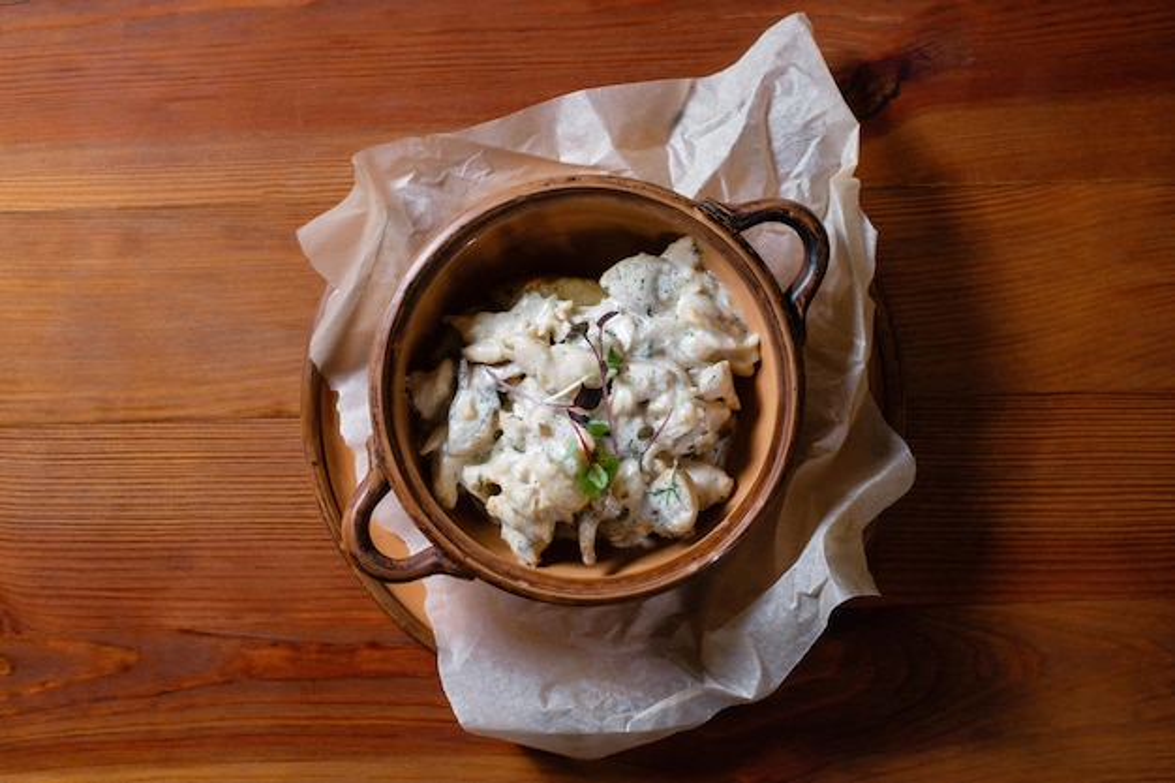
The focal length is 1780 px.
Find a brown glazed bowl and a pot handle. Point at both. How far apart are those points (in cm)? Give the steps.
Brown glazed bowl: at (582, 250), depth ≈ 66.1 cm
Pot handle: at (796, 224), depth ≈ 62.5 cm
Gap in the image plane ≈ 7.6 cm
Depth gap = 66.1 − 62.5 = 3.6 cm
Straight-line distance = √(gap in the image plane² + depth gap²) = √(7.6² + 3.6²) = 8.4 cm
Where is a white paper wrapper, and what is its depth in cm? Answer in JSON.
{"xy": [839, 427], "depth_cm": 66.5}
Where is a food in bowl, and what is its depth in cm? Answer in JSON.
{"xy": [592, 406], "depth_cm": 61.5}
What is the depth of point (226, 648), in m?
0.71
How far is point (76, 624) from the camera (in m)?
0.71
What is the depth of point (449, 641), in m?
0.67
